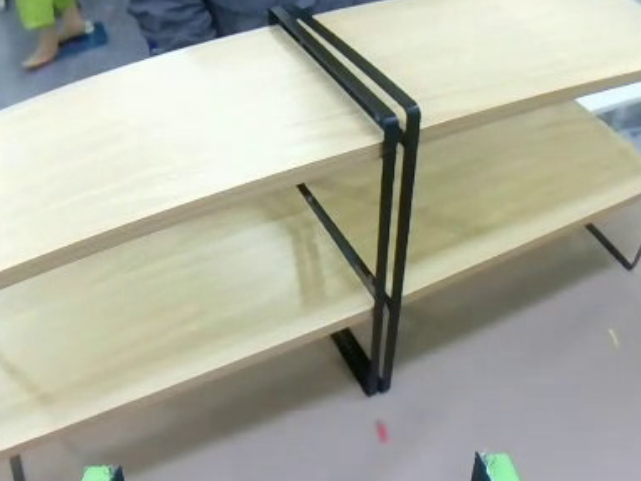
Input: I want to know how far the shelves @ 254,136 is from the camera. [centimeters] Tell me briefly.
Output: Along the camera's viewing axis, the shelves @ 254,136 is 40.9 cm out.
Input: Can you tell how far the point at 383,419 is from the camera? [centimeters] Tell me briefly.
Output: In camera coordinates, the point at 383,419 has a depth of 62.7 cm.
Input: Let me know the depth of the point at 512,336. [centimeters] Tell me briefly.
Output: The distance between the lens and the point at 512,336 is 69.7 cm.
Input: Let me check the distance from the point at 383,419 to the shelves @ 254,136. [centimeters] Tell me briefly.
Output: Measured point to point, the point at 383,419 and the shelves @ 254,136 are 35.8 cm apart.
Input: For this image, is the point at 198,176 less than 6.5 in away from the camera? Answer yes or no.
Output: No
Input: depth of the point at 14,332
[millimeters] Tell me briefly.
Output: From the viewpoint of this photo, the point at 14,332 is 523 mm away.
